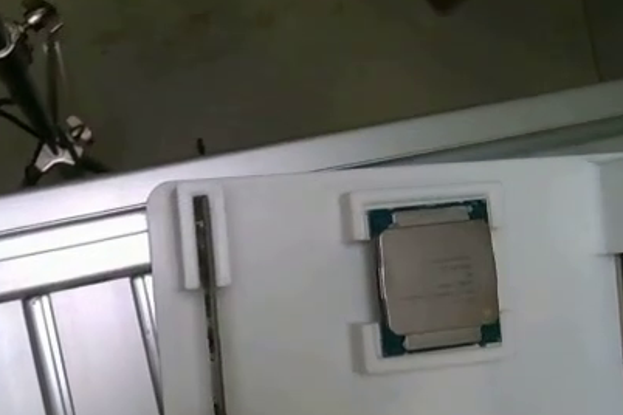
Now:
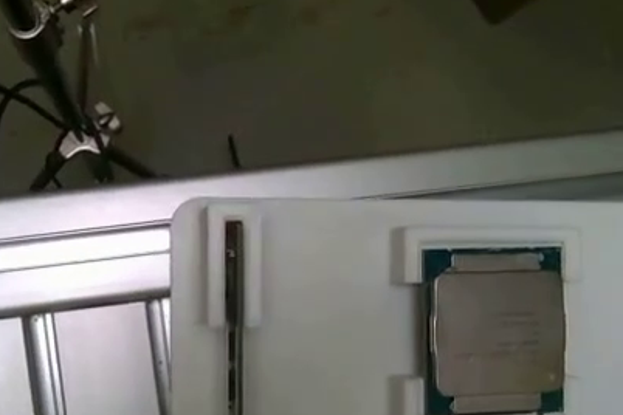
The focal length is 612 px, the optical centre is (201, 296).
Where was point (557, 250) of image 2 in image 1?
[483, 201]
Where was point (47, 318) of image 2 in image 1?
[43, 299]
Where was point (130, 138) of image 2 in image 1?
[103, 147]
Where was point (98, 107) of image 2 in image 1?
[69, 120]
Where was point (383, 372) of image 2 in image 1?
[343, 320]
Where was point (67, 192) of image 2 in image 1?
[53, 186]
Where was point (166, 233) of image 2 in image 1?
[143, 215]
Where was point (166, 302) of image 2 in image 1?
[148, 278]
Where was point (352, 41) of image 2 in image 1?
[309, 39]
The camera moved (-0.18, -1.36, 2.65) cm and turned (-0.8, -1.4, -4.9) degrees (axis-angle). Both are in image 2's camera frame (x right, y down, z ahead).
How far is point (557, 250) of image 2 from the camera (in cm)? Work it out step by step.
Match in image 1: (483, 201)
Lens distortion: small
Corrected for the turn = (483, 201) rotated by (0.8, 1.4, 4.9) degrees = (510, 217)
Disparity in x = 510 − 557 = -47 px
Pixels from centre = 510 − 201 = 309 px
Depth = (focal length × move right − pixels from centre × move ahead) ÷ disparity = (612 × (-0.18) − 309 × 2.65) ÷ (-47) = (-110.16 − 818.85) ÷ (-47) = -929.01 ÷ (-47) = 19.8 cm
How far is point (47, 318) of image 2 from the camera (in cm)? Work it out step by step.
Match in image 1: (43, 299)
Lens distortion: small
Corrected for the turn = (43, 299) rotated by (0.8, 1.4, 4.9) degrees = (59, 278)
Disparity in y = 278 − 318 = -40 px
Pixels from centre = 278 − 296 = -18 px
Depth = (focal length × move down − pixels from centre × move ahead) ÷ disparity = (612 × (-1.36) − (-18) × 2.65) ÷ (-40) = (-832.32 − (-47.7)) ÷ (-40) = -784.62 ÷ (-40) = 19.6 cm
